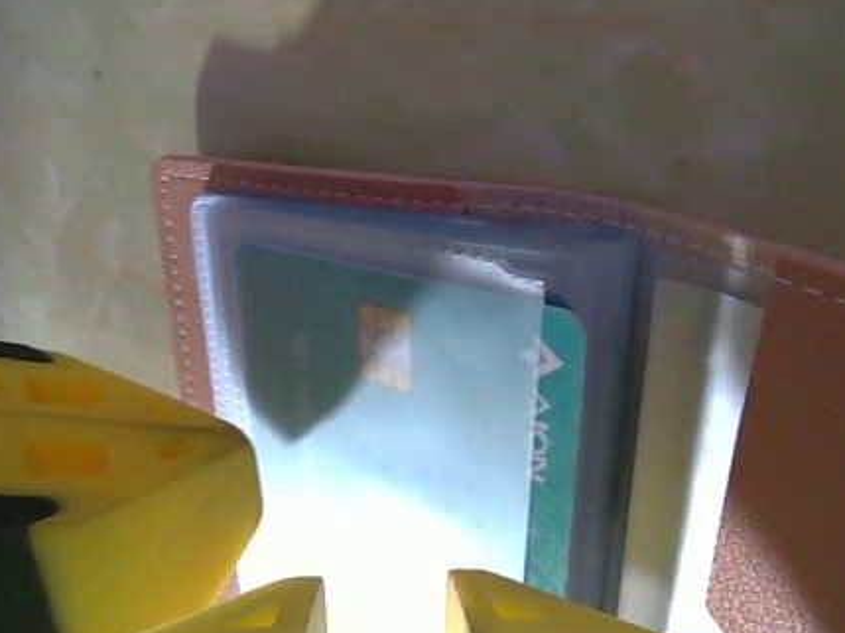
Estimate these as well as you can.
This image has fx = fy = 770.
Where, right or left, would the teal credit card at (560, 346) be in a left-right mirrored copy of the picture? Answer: Left
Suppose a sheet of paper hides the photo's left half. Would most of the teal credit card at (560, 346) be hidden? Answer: No
